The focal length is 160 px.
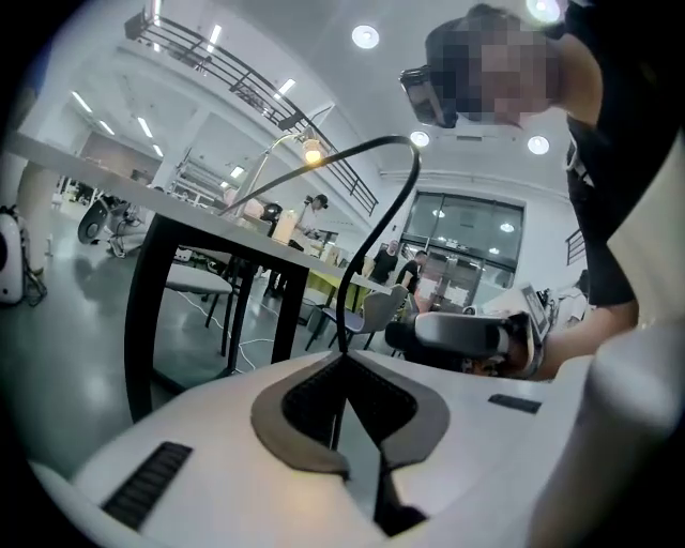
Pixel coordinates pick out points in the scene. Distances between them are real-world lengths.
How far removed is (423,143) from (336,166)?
2.453 metres

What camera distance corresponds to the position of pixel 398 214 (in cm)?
499.7

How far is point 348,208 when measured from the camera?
4.408 meters

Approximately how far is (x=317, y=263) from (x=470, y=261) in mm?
4920

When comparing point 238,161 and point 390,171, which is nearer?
point 238,161

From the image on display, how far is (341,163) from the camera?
397.9 cm

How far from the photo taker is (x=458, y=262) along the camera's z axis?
388.8 cm

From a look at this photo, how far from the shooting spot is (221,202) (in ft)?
1.537

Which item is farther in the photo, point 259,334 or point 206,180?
point 206,180

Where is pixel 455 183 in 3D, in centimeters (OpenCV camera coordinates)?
(341.7, -274.1, 399.9)

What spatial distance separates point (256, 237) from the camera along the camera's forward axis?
140 millimetres

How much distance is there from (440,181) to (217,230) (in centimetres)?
598.0

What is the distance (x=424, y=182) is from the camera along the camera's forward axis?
4587 millimetres

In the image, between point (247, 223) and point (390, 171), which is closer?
point (247, 223)

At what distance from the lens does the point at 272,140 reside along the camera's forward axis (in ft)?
7.861

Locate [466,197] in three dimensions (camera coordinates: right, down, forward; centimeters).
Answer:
(382.5, -236.9, 407.8)

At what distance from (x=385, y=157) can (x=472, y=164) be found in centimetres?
285.5
